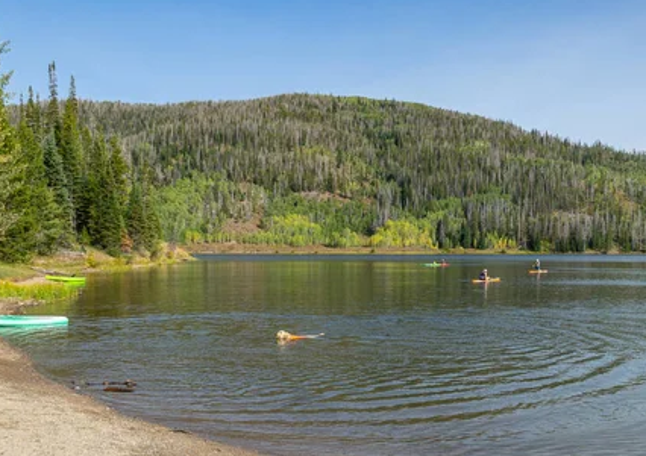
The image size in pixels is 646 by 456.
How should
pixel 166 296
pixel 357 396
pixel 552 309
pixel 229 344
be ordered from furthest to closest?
pixel 166 296
pixel 552 309
pixel 229 344
pixel 357 396

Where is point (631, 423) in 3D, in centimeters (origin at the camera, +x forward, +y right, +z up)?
(1786, 895, -568)

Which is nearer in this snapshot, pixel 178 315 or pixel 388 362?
pixel 388 362

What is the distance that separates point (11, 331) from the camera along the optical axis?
3624 cm

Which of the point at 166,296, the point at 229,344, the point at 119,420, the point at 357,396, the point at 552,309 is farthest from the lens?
the point at 166,296

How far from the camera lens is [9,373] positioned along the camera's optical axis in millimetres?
23984

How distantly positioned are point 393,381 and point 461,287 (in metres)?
54.7

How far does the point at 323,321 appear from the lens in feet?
141

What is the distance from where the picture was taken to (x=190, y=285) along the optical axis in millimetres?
75438

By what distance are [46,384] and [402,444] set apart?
1324cm

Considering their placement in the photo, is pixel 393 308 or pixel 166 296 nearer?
pixel 393 308

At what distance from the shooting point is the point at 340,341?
3422cm

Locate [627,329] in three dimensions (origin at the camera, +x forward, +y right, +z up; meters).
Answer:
(37.91, 18.59, -6.21)

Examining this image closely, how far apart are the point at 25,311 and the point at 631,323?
1601 inches

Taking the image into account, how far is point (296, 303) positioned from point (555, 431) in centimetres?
3935

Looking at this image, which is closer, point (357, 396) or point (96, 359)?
point (357, 396)

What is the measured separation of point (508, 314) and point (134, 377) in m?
30.4

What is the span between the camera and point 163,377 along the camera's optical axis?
25158mm

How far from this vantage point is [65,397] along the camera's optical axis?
20284 mm

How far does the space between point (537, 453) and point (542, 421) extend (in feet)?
10.4

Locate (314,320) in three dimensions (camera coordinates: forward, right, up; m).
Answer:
(43.81, -0.53, -6.32)

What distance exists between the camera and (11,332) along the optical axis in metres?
35.8

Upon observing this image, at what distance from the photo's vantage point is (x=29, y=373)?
24909mm
